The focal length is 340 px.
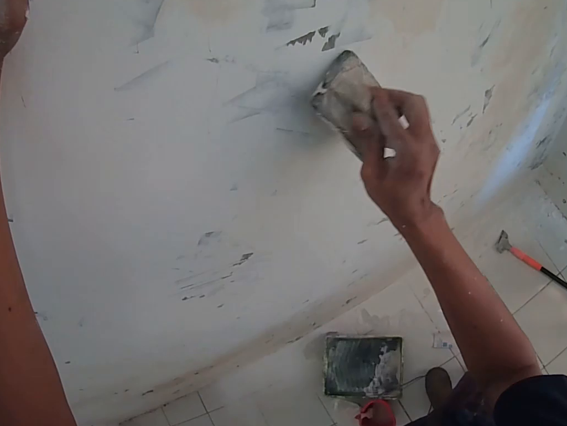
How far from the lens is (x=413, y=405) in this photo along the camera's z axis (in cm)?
118.4

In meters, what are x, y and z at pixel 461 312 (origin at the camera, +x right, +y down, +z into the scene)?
(0.195, 0.114, 0.331)

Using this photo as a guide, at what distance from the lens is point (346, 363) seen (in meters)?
1.34

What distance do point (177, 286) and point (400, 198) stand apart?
388mm

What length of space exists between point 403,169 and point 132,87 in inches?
9.60

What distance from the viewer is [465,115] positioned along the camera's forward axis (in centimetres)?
52.4

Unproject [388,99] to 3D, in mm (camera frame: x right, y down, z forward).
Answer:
(99, -108, 300)

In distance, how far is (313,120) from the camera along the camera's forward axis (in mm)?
361

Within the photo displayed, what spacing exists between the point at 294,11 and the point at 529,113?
0.75m

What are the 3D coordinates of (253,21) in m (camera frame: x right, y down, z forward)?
(-0.027, -0.151, 0.240)

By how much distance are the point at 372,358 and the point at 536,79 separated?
3.957ft

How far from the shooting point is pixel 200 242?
18.08 inches

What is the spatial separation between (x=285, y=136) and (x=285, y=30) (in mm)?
129

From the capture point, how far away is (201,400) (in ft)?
5.09

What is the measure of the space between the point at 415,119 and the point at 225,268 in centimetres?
40.3

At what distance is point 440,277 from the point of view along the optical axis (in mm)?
337

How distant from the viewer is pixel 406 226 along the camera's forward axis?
33.7 centimetres

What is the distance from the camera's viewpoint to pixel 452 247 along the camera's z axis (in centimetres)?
33.1
